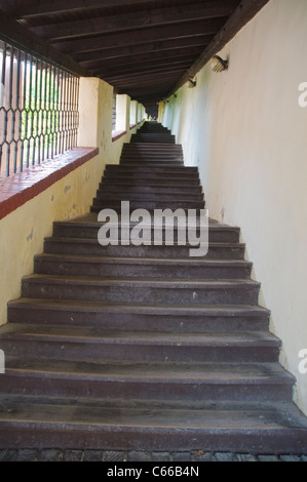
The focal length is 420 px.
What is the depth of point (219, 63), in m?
5.055
